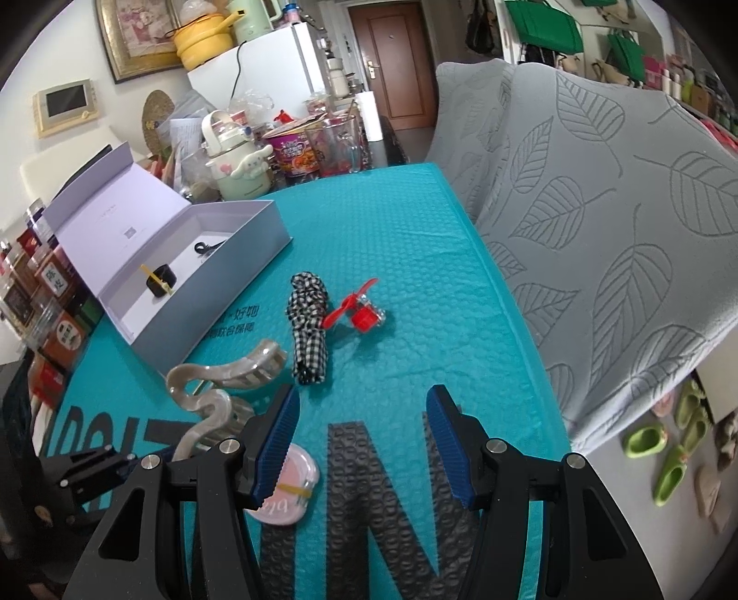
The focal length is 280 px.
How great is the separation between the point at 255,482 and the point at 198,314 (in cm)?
22.7

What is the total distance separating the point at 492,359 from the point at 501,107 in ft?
1.834

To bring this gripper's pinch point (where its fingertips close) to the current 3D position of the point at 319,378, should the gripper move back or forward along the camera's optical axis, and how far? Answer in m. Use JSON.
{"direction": "forward", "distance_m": 0.060}

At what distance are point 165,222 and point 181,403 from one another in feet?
1.139

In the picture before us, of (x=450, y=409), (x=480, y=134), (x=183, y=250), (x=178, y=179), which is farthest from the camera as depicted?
(x=480, y=134)

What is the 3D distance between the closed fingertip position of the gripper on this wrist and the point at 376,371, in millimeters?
64

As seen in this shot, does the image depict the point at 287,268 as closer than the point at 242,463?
No

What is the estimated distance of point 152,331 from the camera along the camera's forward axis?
0.204 metres

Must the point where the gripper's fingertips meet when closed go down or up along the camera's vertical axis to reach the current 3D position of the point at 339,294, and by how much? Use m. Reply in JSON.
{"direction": "up", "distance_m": 0.054}

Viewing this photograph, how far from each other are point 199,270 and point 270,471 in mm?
224

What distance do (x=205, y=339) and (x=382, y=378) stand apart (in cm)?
18.2

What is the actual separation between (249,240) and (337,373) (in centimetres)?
17.9

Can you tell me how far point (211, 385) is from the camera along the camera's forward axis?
195 mm

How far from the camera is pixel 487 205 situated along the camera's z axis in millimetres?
419

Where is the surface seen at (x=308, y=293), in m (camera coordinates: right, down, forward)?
(-0.043, -0.017, 0.222)

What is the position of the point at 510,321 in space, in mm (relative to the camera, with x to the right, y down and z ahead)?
(106, 4, 184)

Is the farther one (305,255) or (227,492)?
(305,255)

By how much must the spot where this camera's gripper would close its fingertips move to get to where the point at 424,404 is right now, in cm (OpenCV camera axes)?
(3.7, 1.9, 3.9)

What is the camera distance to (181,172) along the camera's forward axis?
0.433 metres

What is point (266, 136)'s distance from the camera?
460 mm

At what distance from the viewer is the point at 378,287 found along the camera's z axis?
0.244 metres

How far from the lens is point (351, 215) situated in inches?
13.11

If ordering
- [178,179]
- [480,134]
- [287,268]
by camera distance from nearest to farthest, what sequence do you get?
[287,268] < [178,179] < [480,134]

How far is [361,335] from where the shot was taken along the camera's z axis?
0.215m

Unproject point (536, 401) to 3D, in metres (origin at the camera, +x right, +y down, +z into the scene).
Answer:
(0.104, 0.052, 0.142)

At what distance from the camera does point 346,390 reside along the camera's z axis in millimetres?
188

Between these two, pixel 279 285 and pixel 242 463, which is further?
pixel 279 285
